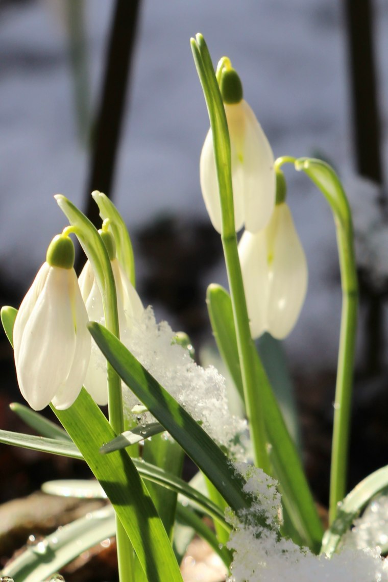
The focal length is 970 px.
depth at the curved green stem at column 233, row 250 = 14 centimeters.
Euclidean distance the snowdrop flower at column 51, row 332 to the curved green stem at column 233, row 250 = 3 centimeters.
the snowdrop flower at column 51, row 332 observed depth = 12 centimeters.
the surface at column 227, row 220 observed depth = 14 centimeters.
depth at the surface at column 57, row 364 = 12 centimeters.
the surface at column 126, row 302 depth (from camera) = 14 centimeters.
